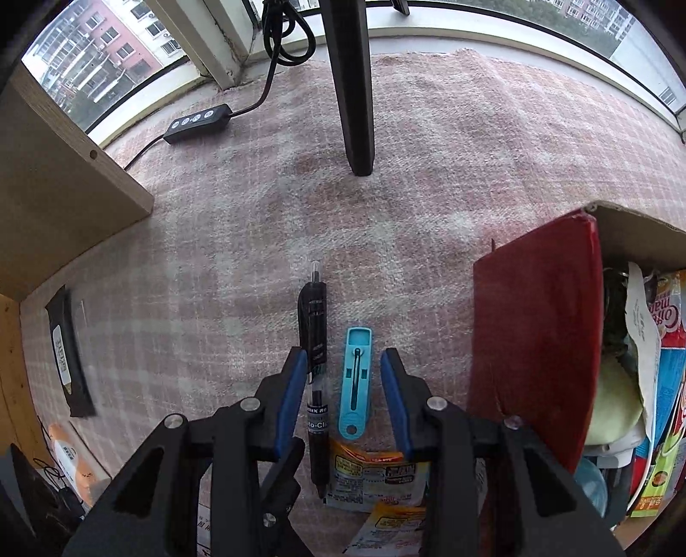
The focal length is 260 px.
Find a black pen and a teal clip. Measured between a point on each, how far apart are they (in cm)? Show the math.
Black pen: at (313, 294), depth ≈ 14.9 cm
Teal clip: at (353, 412), depth ≈ 13.8 cm
Gap across the image ≈ 7.1 cm
Depth gap = 14.9 − 13.8 = 1.1 cm
Straight-line distance = √(gap across the image² + depth gap²) = √(7.1² + 1.1²) = 7.2 cm
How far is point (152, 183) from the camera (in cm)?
18.0
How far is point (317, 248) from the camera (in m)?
0.16
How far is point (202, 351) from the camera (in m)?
0.16
